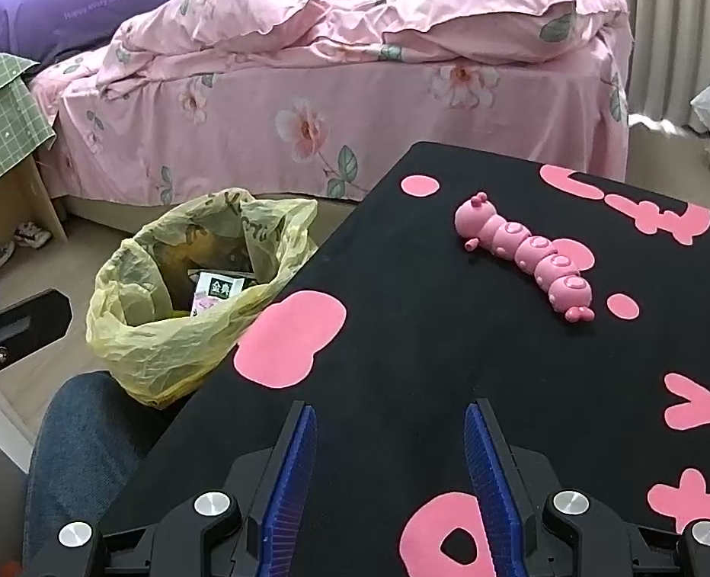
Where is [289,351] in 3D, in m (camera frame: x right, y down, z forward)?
(-0.042, 0.040, 0.297)

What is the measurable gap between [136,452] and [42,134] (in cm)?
144.9

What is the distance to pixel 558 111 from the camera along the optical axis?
56.9 cm

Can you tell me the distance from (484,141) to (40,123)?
4.802ft

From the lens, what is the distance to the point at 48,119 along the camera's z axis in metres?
1.307

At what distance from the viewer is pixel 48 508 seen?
10.54 inches

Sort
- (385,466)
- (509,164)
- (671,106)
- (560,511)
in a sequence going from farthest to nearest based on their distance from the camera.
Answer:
(671,106)
(509,164)
(385,466)
(560,511)

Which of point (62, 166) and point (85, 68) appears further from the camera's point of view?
point (62, 166)

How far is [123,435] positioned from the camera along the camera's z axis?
0.341 metres

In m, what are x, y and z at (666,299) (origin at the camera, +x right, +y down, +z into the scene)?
(0.247, 0.008, 0.316)

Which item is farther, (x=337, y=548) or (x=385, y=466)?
(x=385, y=466)

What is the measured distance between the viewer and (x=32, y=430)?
0.937m

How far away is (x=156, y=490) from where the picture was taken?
0.736 feet

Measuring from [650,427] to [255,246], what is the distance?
1.363 ft

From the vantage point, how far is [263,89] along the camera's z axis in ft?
2.663

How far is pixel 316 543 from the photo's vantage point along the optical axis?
200 mm

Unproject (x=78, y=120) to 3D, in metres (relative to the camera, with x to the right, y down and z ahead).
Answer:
(-0.894, -0.535, 1.252)

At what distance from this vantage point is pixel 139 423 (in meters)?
0.358

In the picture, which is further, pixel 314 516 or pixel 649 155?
pixel 649 155

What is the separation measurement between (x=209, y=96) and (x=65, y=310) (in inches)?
34.17

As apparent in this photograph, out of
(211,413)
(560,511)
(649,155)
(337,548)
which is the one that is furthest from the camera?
(649,155)

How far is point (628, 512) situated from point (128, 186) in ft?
4.620

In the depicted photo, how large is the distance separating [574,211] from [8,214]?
2.068 m
